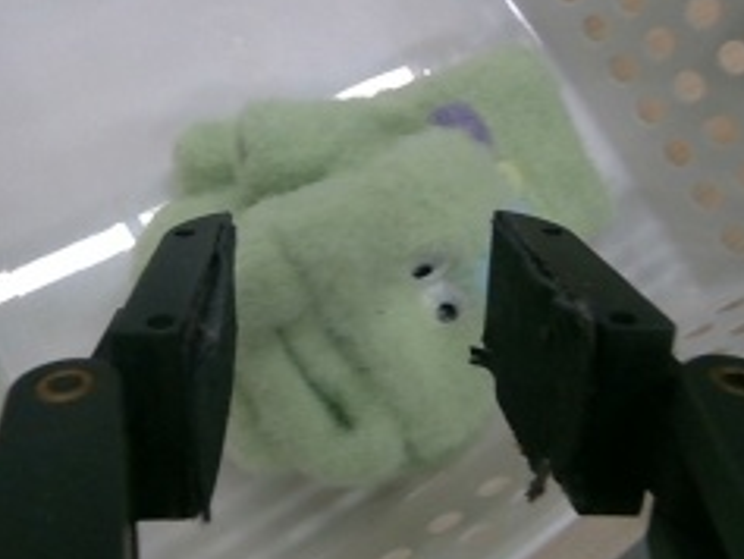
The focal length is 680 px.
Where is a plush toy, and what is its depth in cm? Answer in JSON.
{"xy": [384, 268], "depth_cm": 13.2}
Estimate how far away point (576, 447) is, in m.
0.073
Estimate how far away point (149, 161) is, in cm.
18.7
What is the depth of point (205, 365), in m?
0.078
